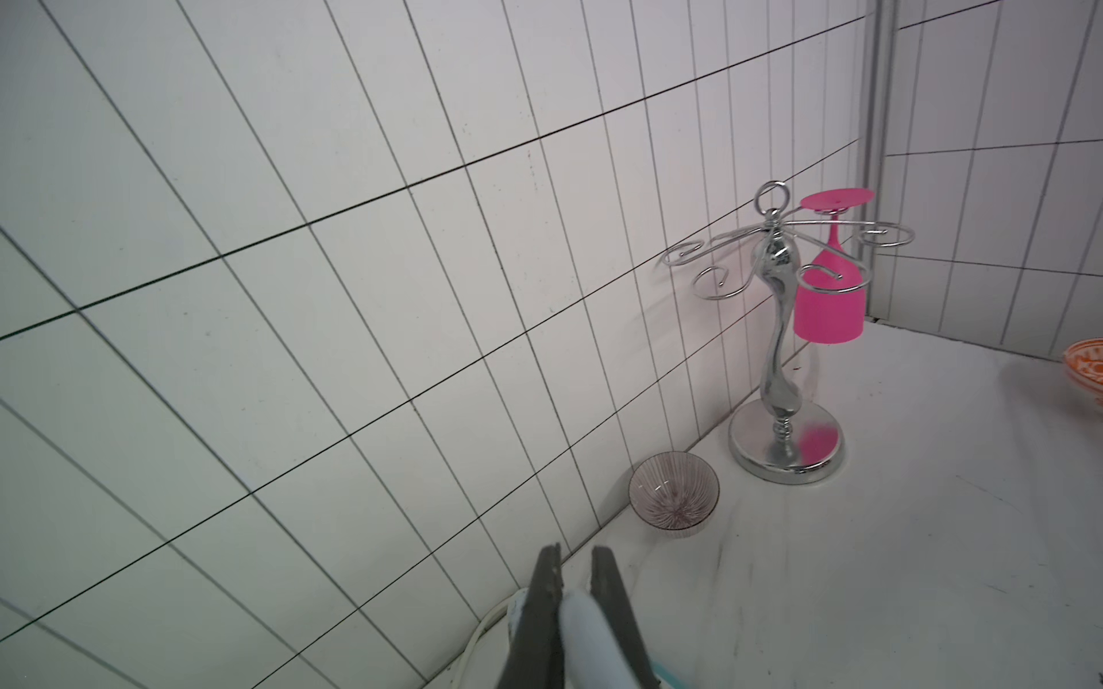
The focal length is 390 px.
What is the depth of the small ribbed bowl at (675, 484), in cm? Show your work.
Physical span ≈ 10.2 cm
Edges: (651, 526), (696, 456)
Apparent span = √((696 − 651)² + (526 − 456)²) = 83 px
Distance = focal length × physical span ÷ apparent span = 390 × 10.2 ÷ 83 = 47.9 cm
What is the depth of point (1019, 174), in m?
0.537
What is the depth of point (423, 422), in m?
0.375
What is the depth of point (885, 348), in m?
0.647
